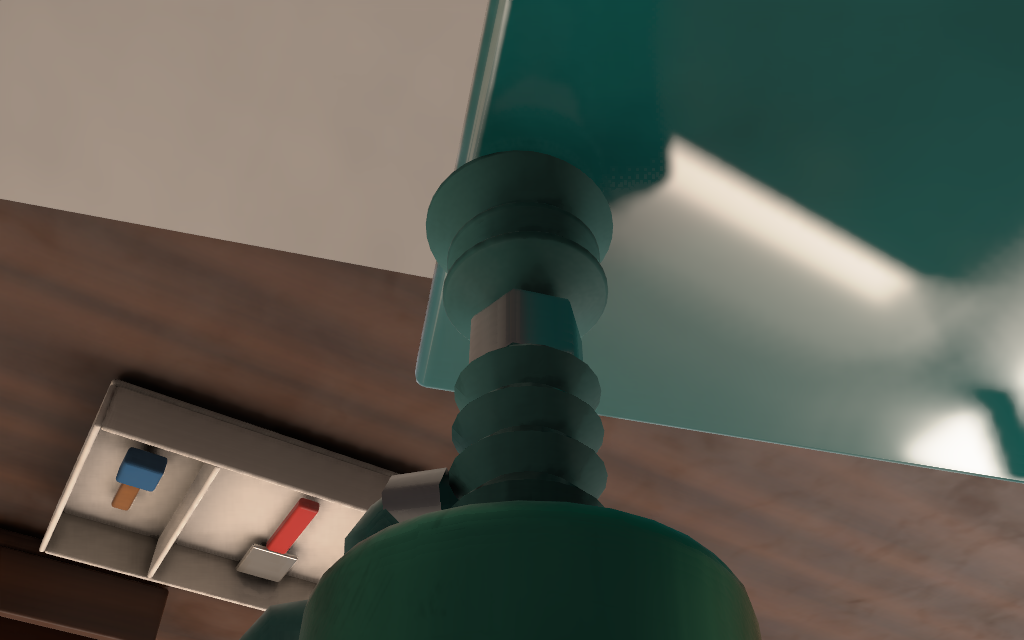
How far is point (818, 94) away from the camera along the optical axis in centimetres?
10.9

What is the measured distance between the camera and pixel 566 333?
0.105 metres

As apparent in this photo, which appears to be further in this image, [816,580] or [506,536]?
[816,580]

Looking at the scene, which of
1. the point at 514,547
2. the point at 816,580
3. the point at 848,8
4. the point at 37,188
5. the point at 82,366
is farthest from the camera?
the point at 816,580

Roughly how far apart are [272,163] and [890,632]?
0.527 m

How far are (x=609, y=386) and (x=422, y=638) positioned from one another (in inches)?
3.35

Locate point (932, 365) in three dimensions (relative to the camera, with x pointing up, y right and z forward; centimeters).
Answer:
(-0.7, 6.2, 14.1)

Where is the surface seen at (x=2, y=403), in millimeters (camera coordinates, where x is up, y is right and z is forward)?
(-42, -257, 481)

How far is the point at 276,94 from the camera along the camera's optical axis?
33.6 cm

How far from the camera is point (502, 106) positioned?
11.2 cm

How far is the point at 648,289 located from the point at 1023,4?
55 mm

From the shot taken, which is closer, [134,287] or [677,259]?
[677,259]

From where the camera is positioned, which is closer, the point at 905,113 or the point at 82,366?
the point at 905,113

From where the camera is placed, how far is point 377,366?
0.459m

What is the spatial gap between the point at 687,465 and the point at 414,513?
17.20 inches

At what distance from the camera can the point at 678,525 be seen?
55.6cm

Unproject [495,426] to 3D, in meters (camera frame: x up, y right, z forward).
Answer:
(-0.011, -0.002, 0.096)

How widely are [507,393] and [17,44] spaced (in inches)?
11.80

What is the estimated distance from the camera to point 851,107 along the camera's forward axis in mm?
110

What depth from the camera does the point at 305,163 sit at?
1.172ft

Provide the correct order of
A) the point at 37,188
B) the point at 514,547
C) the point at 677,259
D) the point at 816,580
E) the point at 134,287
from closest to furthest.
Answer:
the point at 514,547, the point at 677,259, the point at 37,188, the point at 134,287, the point at 816,580

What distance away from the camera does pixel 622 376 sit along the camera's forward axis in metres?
0.145

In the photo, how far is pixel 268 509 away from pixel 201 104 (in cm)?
27.1
